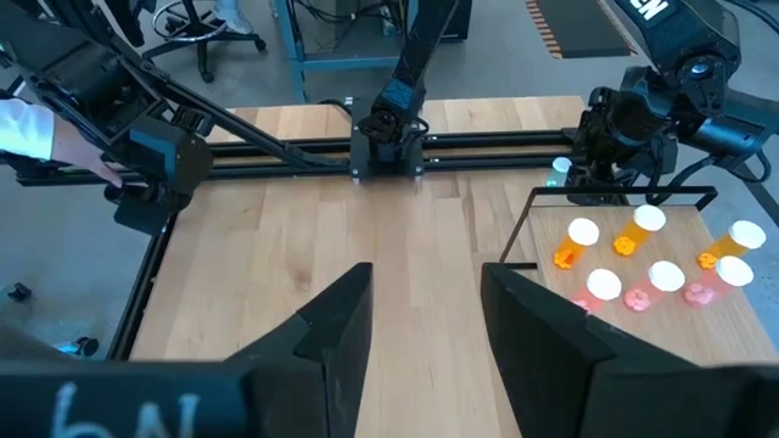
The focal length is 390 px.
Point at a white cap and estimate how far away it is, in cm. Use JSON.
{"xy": [604, 285], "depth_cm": 34.1}
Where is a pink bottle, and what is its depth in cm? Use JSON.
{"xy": [661, 281], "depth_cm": 34.0}
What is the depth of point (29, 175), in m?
0.661
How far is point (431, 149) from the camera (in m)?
0.722
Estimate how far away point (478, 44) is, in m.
2.437
